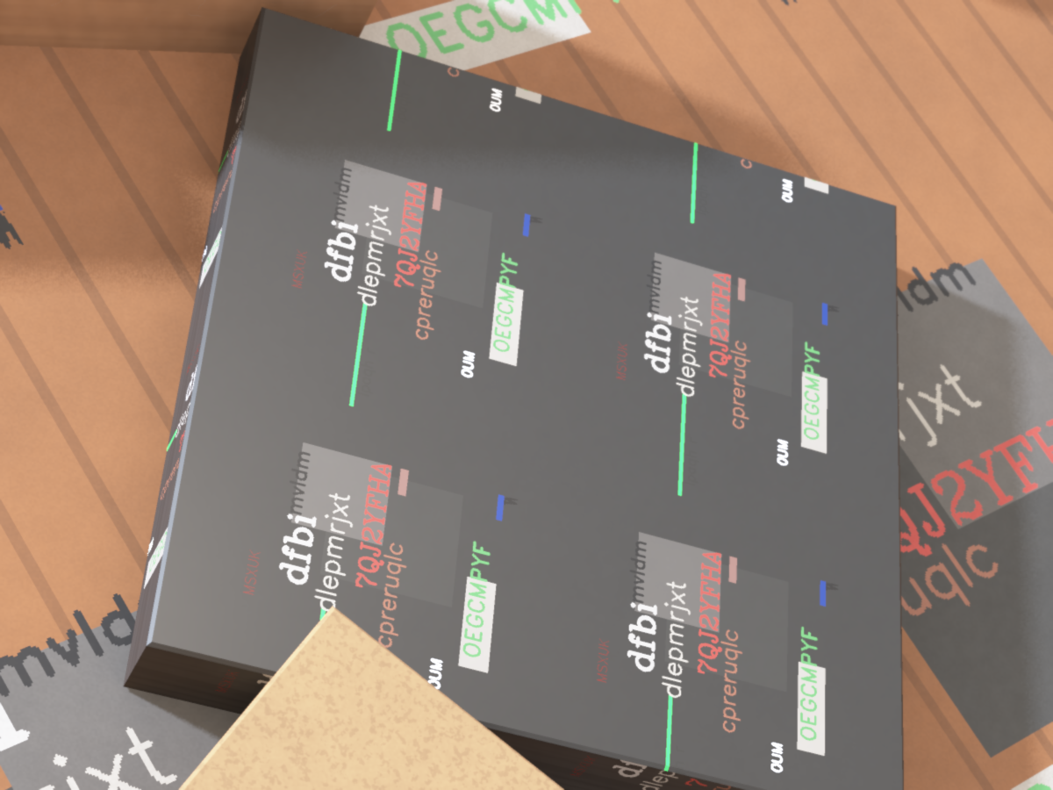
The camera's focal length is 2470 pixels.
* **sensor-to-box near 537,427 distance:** 0.560 meters
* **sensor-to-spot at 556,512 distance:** 0.550 meters
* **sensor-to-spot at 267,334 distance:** 0.546 meters
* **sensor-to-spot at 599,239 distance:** 0.596 meters
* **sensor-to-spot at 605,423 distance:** 0.568 meters
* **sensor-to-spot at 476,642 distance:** 0.526 meters
